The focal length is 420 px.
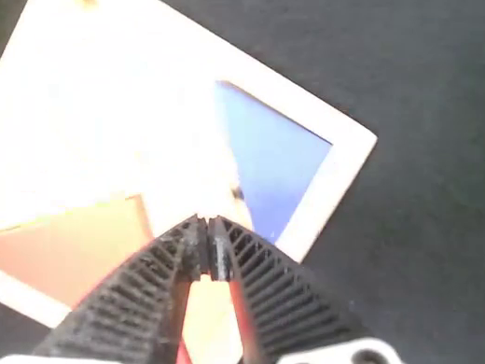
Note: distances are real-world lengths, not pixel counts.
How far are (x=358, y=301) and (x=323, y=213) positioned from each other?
0.135 feet

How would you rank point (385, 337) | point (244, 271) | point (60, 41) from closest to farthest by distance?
point (244, 271), point (60, 41), point (385, 337)

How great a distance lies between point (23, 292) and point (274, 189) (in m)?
0.10

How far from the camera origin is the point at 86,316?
8.8 centimetres

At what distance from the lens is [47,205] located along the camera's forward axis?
15.5 centimetres

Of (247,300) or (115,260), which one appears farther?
(115,260)

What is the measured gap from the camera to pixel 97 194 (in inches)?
6.10

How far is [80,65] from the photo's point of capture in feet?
0.48

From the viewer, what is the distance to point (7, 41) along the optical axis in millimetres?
146

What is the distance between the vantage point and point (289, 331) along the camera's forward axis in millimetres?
87

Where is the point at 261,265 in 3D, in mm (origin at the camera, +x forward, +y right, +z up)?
(107, 5, -21)

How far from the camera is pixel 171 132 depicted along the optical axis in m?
0.15

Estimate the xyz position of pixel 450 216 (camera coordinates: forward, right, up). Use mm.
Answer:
(163, 79, -13)

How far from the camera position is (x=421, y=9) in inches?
5.87

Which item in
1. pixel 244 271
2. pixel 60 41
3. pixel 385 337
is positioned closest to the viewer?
pixel 244 271

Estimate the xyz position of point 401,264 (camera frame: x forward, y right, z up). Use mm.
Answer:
(166, 62, -32)

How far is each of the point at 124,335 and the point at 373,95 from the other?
0.12m

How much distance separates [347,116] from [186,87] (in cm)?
5.9

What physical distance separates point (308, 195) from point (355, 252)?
3.1 centimetres

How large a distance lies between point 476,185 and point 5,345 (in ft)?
0.63

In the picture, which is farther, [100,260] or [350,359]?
[100,260]

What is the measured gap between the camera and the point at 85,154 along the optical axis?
15.3 cm

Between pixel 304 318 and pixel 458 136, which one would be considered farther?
pixel 458 136
